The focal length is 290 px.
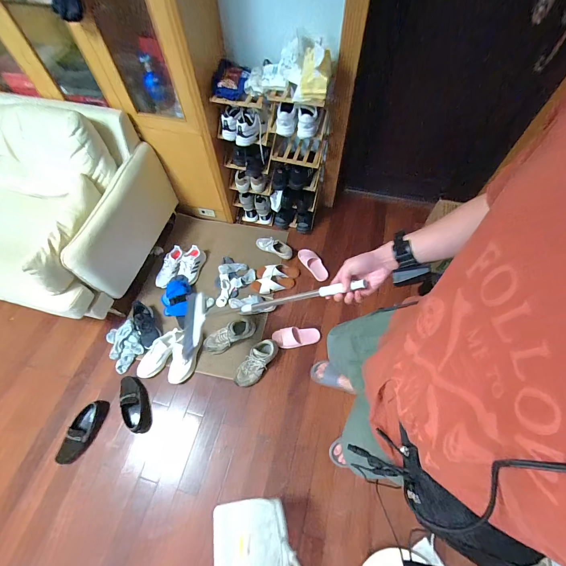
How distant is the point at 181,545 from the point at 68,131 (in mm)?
2031

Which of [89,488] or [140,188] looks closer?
[89,488]

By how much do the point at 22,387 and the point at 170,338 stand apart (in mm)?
855

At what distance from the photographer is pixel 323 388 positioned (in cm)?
151.2

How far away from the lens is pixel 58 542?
1217 mm

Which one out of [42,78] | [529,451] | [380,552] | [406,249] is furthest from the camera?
[42,78]

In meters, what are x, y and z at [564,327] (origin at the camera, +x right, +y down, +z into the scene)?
(0.193, 0.031, 0.196)

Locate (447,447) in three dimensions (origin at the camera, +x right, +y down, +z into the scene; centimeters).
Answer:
(18.3, 18.3, 31.9)

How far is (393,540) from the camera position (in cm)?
116.5

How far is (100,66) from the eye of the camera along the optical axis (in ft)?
4.418

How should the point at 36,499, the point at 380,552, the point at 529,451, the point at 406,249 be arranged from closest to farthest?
the point at 529,451 → the point at 406,249 → the point at 380,552 → the point at 36,499

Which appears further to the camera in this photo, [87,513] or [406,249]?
[87,513]

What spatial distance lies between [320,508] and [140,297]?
4.802 feet

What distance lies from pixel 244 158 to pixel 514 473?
1.688m

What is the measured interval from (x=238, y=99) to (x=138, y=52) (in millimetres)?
502

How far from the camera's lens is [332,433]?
54.72 inches

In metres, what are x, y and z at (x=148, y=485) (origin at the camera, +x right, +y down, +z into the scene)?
(-0.655, 0.983, 1.390)

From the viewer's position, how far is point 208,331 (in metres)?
1.810

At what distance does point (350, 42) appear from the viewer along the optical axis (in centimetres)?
139.0

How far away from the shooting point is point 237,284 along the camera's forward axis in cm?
180.4

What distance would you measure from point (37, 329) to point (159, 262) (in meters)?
0.799

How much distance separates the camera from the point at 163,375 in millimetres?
1551
